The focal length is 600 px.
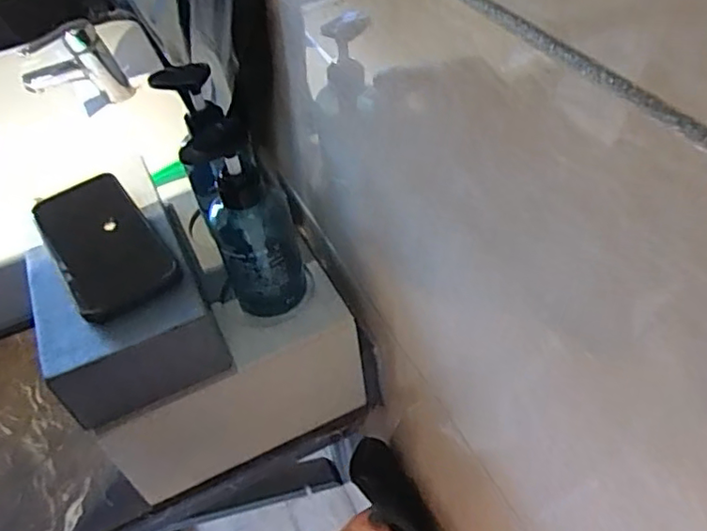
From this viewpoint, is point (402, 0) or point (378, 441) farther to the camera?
point (378, 441)

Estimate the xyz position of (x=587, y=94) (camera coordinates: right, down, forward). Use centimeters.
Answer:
(7.3, -5.4, 19.1)

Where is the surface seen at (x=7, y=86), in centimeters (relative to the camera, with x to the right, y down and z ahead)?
(-57.9, -29.8, 101.3)

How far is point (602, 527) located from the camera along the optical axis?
0.938 feet

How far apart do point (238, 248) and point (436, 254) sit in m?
0.196

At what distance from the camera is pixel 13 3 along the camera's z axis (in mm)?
1267

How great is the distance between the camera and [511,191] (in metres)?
0.251

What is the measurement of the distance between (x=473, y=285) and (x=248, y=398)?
0.276 meters

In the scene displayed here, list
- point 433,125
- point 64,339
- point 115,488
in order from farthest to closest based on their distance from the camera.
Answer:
point 115,488 → point 64,339 → point 433,125

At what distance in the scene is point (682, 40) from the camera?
0.497 ft

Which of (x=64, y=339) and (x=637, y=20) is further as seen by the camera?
(x=64, y=339)

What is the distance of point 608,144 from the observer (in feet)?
0.622

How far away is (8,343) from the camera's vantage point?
729 millimetres

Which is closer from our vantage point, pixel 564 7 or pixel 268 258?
pixel 564 7

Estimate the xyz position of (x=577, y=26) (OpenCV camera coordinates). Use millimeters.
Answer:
(68, -72, 184)

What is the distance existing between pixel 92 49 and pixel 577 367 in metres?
0.809

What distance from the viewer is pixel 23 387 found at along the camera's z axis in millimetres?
676

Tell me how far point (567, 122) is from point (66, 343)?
0.385m

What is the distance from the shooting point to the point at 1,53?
1.028 metres

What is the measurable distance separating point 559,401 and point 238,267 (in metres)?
0.297

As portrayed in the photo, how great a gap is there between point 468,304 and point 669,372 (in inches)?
5.64

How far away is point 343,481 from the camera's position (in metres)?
0.805

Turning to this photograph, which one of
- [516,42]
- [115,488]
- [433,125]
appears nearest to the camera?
[516,42]
